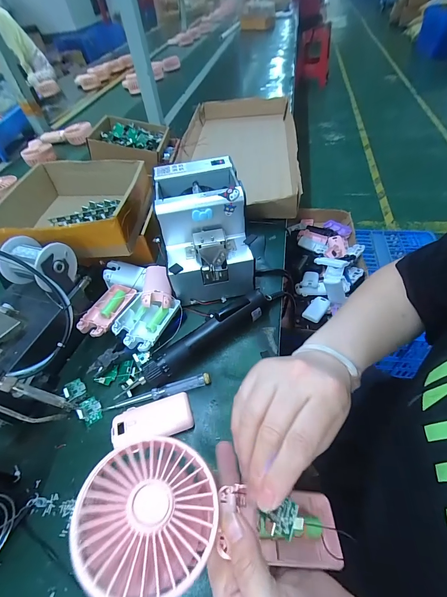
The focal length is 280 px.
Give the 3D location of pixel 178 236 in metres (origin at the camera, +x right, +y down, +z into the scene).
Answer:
(-0.066, -0.091, 0.409)

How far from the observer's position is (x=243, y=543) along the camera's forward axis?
176 millimetres

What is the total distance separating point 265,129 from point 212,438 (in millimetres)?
872

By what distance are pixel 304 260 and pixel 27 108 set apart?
974 mm

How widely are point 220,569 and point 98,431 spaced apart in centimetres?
21.9

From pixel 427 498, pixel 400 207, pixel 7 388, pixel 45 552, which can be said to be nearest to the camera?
pixel 427 498

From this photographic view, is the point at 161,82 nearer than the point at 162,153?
No

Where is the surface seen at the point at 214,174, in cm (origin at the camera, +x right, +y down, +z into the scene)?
(-1.4, -19.0, 43.2)

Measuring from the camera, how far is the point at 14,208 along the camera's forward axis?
0.553 m

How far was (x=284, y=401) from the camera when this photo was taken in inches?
7.72

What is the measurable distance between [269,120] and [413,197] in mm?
1446

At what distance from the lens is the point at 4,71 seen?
0.800 m

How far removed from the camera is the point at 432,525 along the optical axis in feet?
0.620

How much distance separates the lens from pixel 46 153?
0.789 meters

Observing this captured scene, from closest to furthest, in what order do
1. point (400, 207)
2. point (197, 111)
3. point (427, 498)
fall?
point (427, 498), point (197, 111), point (400, 207)

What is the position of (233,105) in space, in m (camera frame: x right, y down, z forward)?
(0.031, -0.593, 0.864)

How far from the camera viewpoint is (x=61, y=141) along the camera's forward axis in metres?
0.892

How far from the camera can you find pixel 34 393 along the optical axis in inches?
9.91

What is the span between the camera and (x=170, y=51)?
1666mm

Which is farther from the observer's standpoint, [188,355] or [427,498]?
[188,355]

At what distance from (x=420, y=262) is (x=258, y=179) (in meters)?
0.826

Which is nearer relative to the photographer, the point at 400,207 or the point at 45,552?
the point at 45,552

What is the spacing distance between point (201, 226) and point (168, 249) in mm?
60
